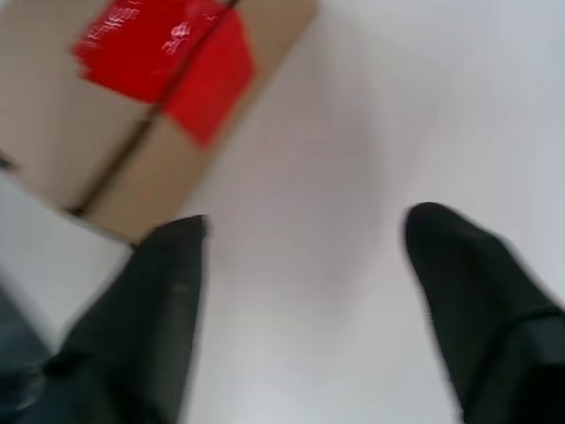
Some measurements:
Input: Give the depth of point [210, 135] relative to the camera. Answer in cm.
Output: 18 cm.
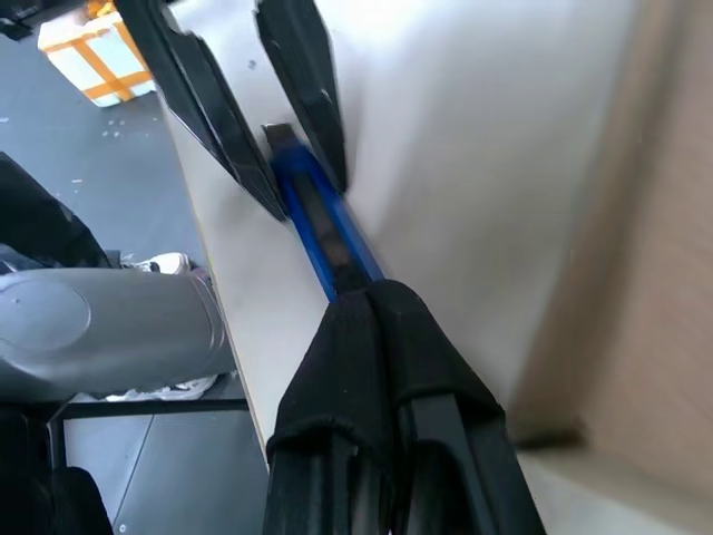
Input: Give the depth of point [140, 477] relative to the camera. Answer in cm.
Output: 84 cm.
